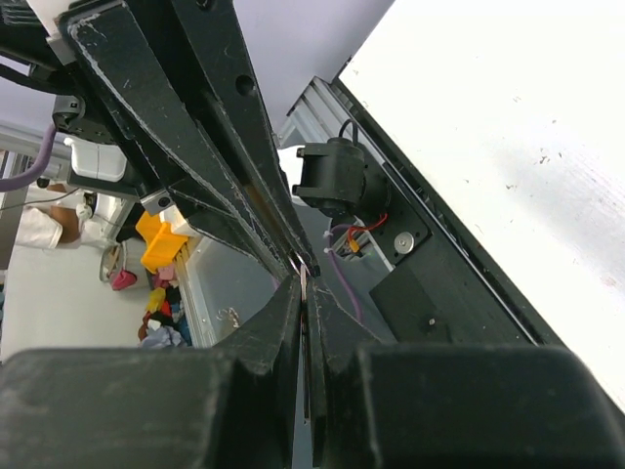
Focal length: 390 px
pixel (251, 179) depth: 15.2 centimeters
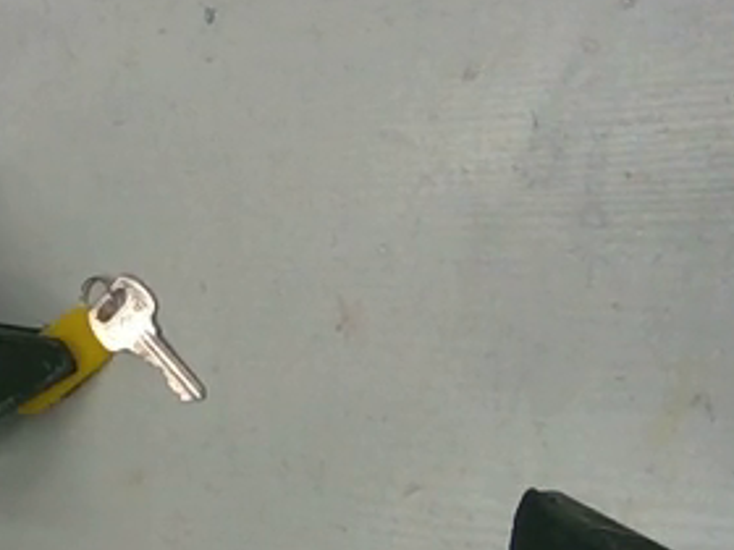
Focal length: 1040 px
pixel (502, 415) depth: 28.7 centimeters
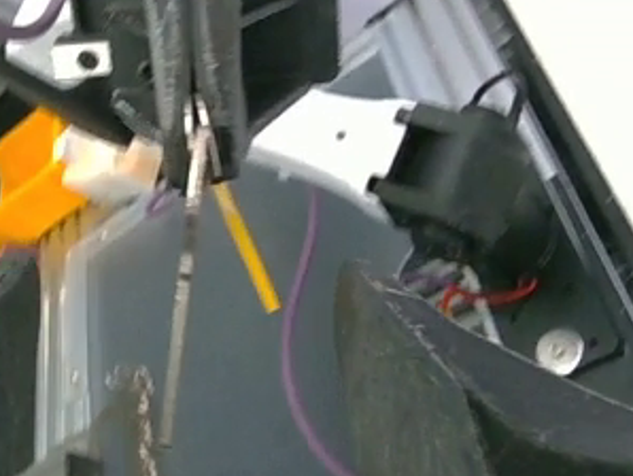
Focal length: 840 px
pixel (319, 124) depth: 53.0 centimeters
